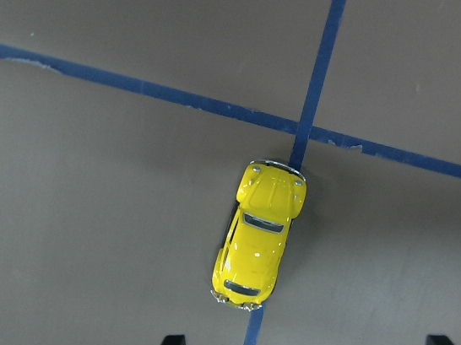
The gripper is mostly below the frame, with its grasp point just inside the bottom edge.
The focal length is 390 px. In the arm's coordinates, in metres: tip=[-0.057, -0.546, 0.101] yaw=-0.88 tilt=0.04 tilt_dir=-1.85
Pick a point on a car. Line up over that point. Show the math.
Car: pixel (271, 193)
Going straight down, the gripper lands at: (287, 260)
Gap right in the image ≈ -0.010 m
Gap up in the image ≈ 0.050 m
Image right, in the arm's axes = (cos(yaw), sin(yaw)) = (cos(-0.88), sin(-0.88)) = (0.637, -0.771)
Image up, in the arm's axes = (-sin(yaw), cos(yaw)) = (0.771, 0.637)
Move = gap right · image right + gap up · image up = -0.010 · (0.637, -0.771) + 0.050 · (0.771, 0.637) = (0.032, 0.040) m
Goal = tip + move = (-0.057, -0.546) + (0.032, 0.040) = (-0.025, -0.506) m
Length of the move = √(0.032² + 0.040²) = 0.051 m
Lined up before the move (within 0.02 m)? 0.051 ≥ 0.02, so no
